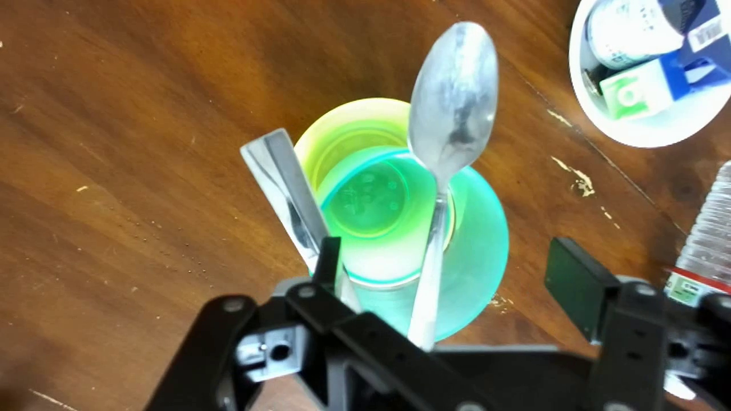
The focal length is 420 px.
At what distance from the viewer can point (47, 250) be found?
11.41 inches

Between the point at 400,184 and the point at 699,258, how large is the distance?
257 millimetres

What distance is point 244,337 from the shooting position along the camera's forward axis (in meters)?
0.102

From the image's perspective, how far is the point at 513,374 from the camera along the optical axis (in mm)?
89

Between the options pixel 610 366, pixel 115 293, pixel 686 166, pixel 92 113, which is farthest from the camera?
pixel 686 166

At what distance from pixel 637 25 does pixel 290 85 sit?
0.231 metres

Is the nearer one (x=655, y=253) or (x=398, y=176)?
(x=398, y=176)

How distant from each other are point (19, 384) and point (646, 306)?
1.288 ft

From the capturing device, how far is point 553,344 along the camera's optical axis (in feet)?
1.207

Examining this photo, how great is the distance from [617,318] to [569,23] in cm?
28.8

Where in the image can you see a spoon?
[448,157]

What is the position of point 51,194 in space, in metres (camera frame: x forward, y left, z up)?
(0.284, 0.215, 0.010)

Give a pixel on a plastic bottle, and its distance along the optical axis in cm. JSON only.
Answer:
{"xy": [707, 234], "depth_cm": 34.4}

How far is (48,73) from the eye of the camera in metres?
0.270

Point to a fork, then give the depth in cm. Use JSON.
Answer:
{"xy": [289, 194], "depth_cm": 16.3}

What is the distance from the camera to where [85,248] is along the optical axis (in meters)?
0.293

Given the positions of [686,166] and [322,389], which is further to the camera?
[686,166]

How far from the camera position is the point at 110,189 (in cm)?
28.9

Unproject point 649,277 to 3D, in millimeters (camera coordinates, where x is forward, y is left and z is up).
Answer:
(370, -247, -61)

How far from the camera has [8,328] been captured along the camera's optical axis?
29.6 centimetres
